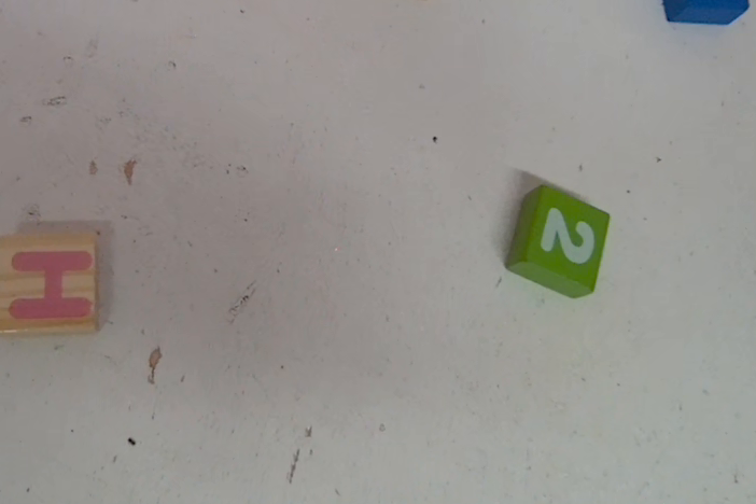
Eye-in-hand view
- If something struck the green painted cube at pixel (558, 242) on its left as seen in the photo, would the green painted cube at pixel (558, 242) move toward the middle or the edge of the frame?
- the edge
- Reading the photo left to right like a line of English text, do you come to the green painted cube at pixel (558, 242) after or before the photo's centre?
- after
